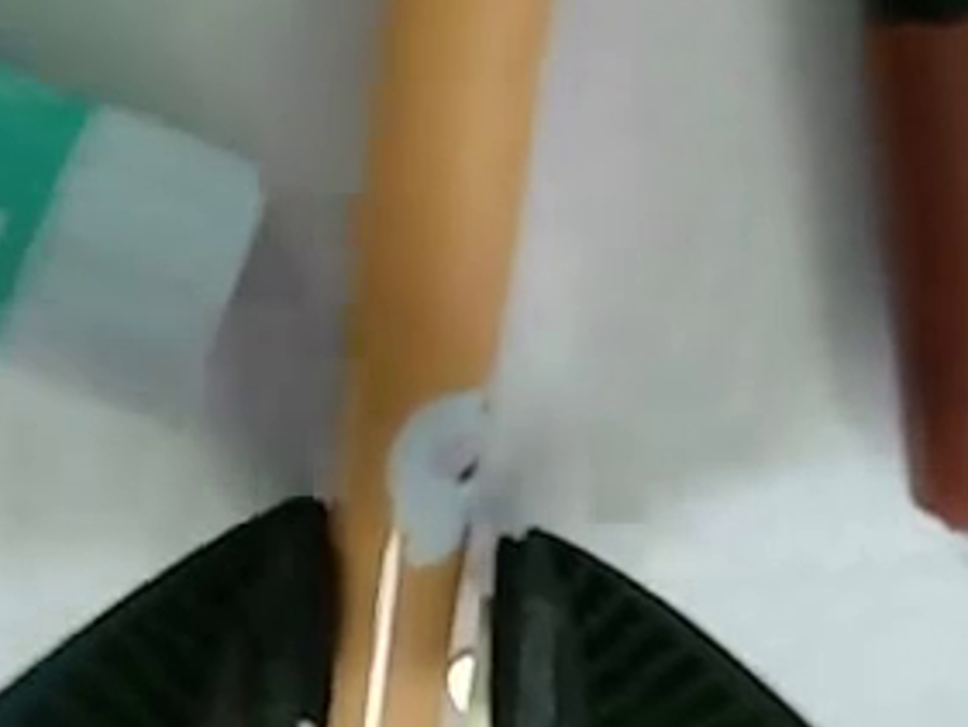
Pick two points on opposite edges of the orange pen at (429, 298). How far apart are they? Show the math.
Real span: about 1.2 cm
Opposite edges: (355, 289), (502, 308)
Span in pixels = sqrt((502 - 355)^2 + (308 - 289)^2) = 148 px
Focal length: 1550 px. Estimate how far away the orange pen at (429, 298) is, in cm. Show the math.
Depth = focal length * real span / span in pixels = 1550 * 1.2 / 148 = 12.6 cm
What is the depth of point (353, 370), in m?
0.132
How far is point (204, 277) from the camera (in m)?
0.116
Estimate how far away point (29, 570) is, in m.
0.142
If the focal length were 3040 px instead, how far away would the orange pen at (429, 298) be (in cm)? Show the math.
Depth = focal length * real span / span in pixels = 3040 * 1.2 / 148 = 24.6 cm
